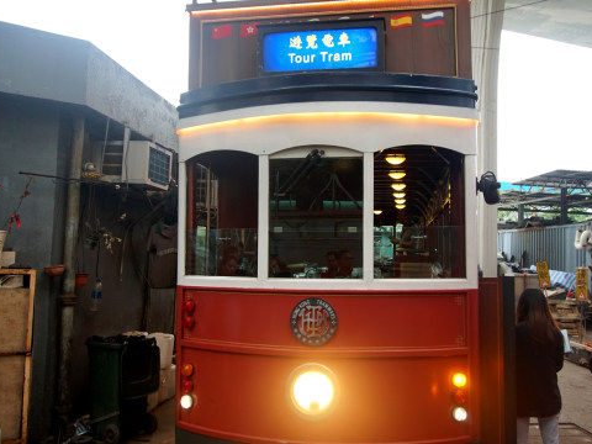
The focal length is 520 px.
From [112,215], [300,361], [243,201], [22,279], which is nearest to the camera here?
[300,361]

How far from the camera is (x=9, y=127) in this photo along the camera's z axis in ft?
19.3

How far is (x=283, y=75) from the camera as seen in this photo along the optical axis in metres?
3.62

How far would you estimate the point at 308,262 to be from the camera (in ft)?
11.6

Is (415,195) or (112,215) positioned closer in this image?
(415,195)

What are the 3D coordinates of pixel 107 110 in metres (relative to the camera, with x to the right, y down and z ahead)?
(-2.30, -1.37, 6.50)

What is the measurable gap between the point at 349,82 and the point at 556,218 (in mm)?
22421

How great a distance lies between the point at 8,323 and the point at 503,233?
907 inches

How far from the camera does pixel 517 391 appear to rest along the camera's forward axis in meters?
3.93

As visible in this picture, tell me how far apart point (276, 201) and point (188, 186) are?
0.80m

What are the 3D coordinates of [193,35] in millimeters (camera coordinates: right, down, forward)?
(-838, -1525, 4296)

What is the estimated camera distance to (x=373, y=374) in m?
3.29

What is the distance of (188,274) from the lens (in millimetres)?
3866

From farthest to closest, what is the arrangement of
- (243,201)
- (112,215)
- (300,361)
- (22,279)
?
(112,215) > (22,279) > (243,201) > (300,361)

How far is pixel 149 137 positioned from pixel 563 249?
1621cm

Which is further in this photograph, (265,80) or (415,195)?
(415,195)

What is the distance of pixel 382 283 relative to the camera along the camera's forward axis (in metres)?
3.35

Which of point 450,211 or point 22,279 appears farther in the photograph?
point 22,279

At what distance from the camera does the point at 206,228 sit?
396 cm

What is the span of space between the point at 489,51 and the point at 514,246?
13.2m

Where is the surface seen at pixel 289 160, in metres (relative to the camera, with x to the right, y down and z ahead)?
(-0.04, -0.42, 3.57)

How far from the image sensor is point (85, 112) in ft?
20.5

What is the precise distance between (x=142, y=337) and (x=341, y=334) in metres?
3.40
